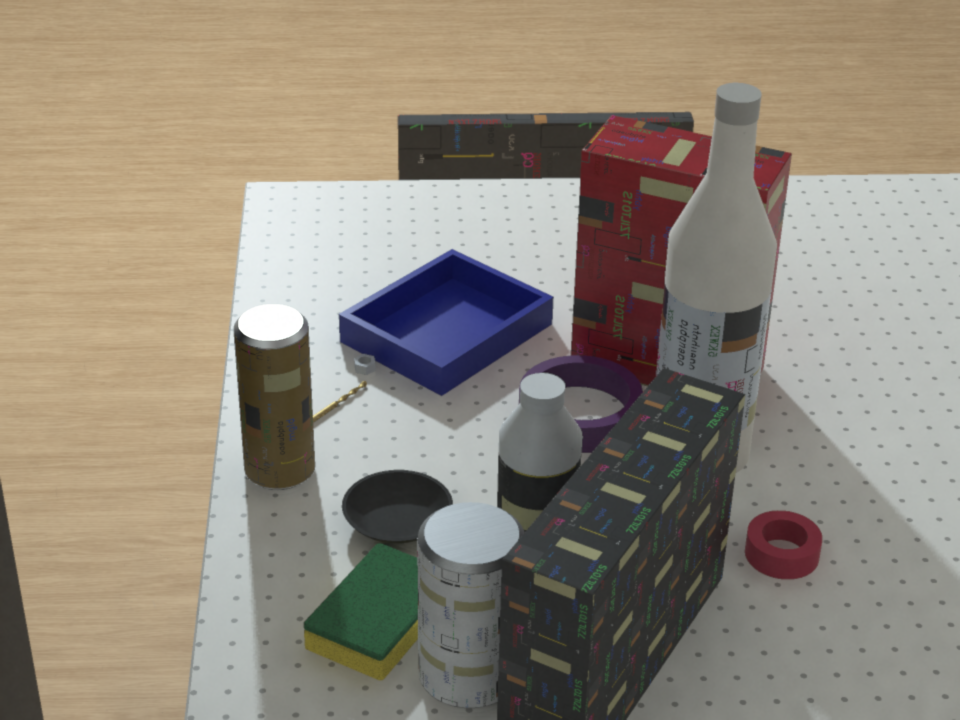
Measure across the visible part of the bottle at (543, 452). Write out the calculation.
True span: about 5.6 cm
Opposite edges: (498, 451), (580, 454)
Span in the image = sqrt((580 - 498)^2 + (454 - 451)^2) = 82 px
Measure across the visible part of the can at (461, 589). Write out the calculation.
True span: about 13.2 cm
Opposite edges: (444, 703), (475, 502)
Span in the image = sqrt((475 - 444)^2 + (703 - 502)^2) = 203 px
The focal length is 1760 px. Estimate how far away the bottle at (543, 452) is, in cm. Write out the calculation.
Depth = focal length * true span / span in the image = 1760 * 5.6 / 82 = 120.2 cm
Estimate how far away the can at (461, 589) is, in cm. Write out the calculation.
Depth = focal length * true span / span in the image = 1760 * 13.2 / 203 = 114.4 cm
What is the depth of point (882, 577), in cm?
122.7
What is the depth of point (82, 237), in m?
3.201
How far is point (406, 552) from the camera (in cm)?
124.1
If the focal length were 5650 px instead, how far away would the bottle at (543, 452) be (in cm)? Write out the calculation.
Depth = focal length * true span / span in the image = 5650 * 5.6 / 82 = 385.9 cm
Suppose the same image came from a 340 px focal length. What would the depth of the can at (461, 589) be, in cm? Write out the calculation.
Depth = focal length * true span / span in the image = 340 * 13.2 / 203 = 22.1 cm
